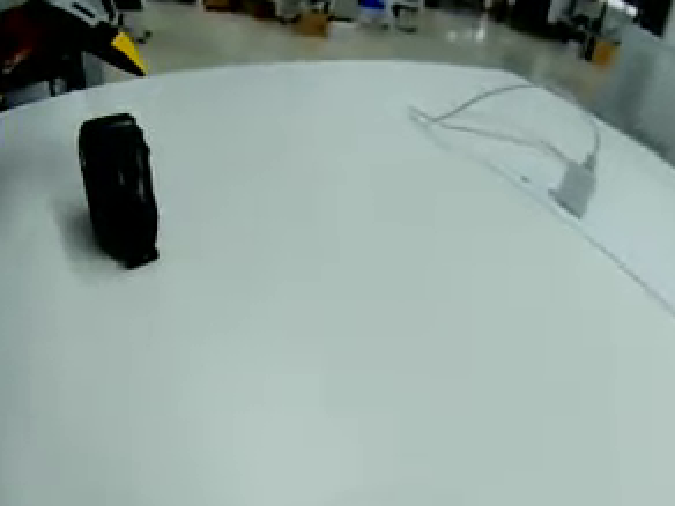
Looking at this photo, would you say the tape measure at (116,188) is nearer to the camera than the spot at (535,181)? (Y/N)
Y

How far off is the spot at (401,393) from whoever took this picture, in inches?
9.9

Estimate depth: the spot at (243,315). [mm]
281

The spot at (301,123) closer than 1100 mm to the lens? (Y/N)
Y

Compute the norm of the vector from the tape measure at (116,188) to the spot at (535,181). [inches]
16.0

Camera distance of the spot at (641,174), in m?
0.608

